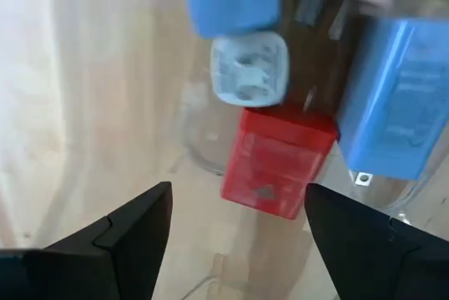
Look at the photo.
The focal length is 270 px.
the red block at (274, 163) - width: 4 cm.
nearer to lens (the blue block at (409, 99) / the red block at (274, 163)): The blue block.
